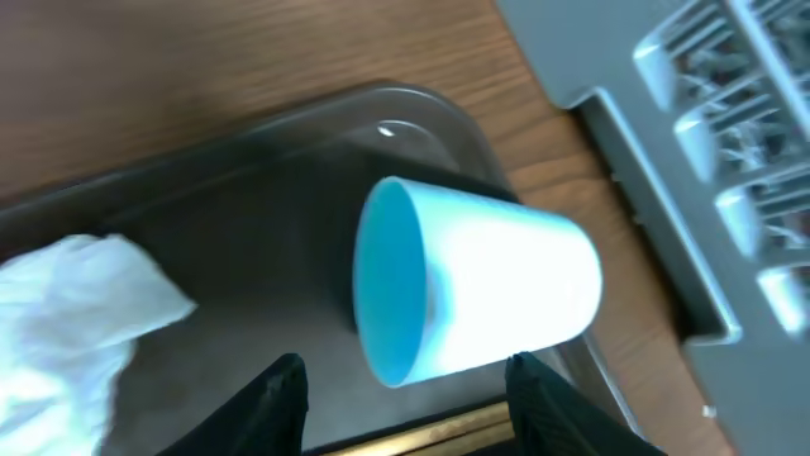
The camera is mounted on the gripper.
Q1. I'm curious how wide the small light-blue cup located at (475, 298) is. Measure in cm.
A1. about 6.3 cm

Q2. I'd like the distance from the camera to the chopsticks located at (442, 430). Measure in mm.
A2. about 184 mm

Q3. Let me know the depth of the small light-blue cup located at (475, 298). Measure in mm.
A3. about 131 mm

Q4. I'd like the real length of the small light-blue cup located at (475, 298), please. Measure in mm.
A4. about 99 mm

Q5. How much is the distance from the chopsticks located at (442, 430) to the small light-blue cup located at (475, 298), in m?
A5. about 0.087 m

